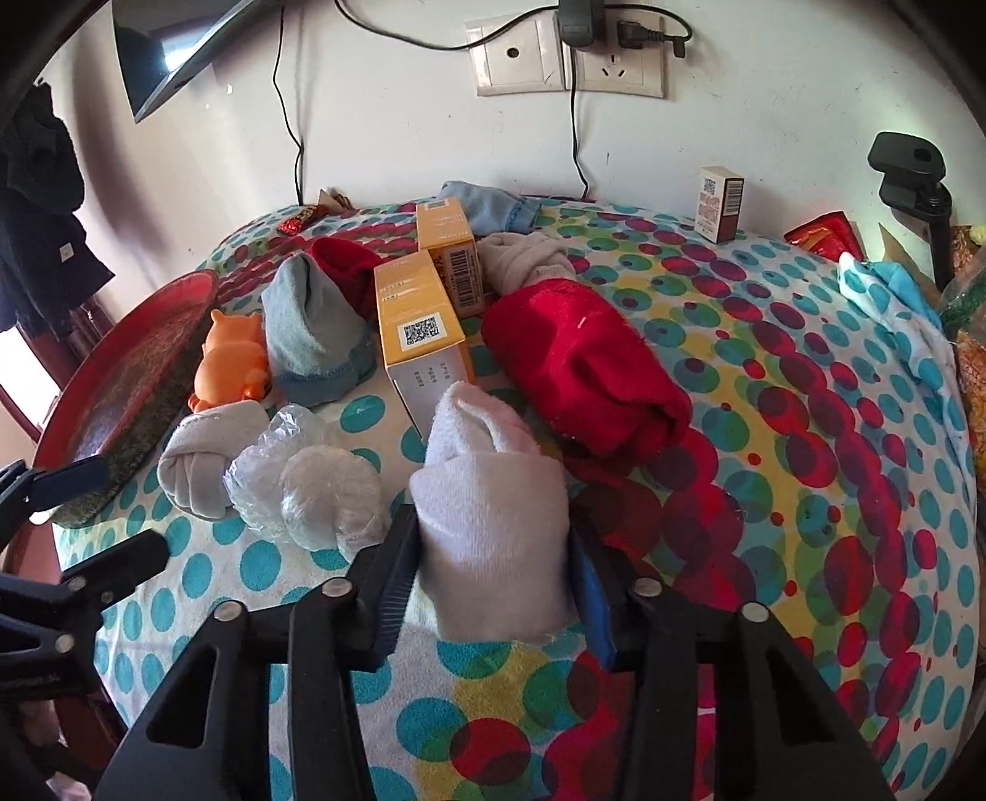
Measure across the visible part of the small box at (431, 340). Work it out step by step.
Actual span ~ 3.0 cm
Endpoints: (384, 360), (461, 328)
Span in the image = sqrt((461 - 384)**2 + (360 - 328)**2) = 83 px
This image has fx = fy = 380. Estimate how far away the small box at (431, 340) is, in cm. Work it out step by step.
Distance = focal length * actual span / span in the image = 380 * 3.0 / 83 = 13.7 cm
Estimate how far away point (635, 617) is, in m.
0.068
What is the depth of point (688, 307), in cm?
20.3
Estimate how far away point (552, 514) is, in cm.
9.8
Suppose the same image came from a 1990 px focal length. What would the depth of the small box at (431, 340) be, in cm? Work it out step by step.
Distance = focal length * actual span / span in the image = 1990 * 3.0 / 83 = 71.9 cm
